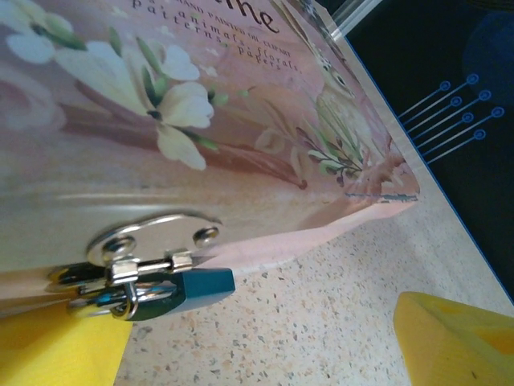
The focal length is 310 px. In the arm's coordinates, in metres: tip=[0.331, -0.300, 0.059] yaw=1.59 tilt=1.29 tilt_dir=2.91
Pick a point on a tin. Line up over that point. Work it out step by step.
Tin: at (241, 121)
Going straight down, the gripper lands at: (179, 343)
Error right in the picture ≈ -0.034 m (measured parallel to the ground, though from here the point appears right of the landing spot)
Error up in the picture ≈ 0.029 m
Picture right, in the arm's axes = (cos(yaw), sin(yaw)) = (cos(1.59), sin(1.59)) = (-0.019, 1.000)
Picture up, in the arm's axes = (-sin(yaw), cos(yaw)) = (-1.000, -0.019)
Move = error right · picture right + error up · picture up = -0.034 · (-0.019, 1.000) + 0.029 · (-1.000, -0.019) = (-0.028, -0.035) m
Goal = tip + move = (0.331, -0.300) + (-0.028, -0.035) = (0.303, -0.335) m
Distance to move = √((-0.028)² + (-0.035)²) = 0.045 m
Lined up before moving (within 0.02 m)? 0.045 ≥ 0.02, so no
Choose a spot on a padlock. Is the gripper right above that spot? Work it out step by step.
Padlock: at (173, 291)
Going straight down, the gripper lands at: (179, 343)
Error right in the picture ≈ -0.030 m
Error up in the picture ≈ -0.003 m
Picture right, in the arm's axes = (cos(yaw), sin(yaw)) = (cos(1.59), sin(1.59)) = (-0.019, 1.000)
Picture up, in the arm's axes = (-sin(yaw), cos(yaw)) = (-1.000, -0.019)
Move = error right · picture right + error up · picture up = -0.030 · (-0.019, 1.000) + (-0.003) · (-1.000, -0.019) = (0.004, -0.030) m
Goal = tip + move = (0.331, -0.300) + (0.004, -0.030) = (0.335, -0.330) m
Distance to move = √(0.004² + (-0.030)²) = 0.030 m
Lined up (within 0.02 m)? 0.030 ≥ 0.02, so no
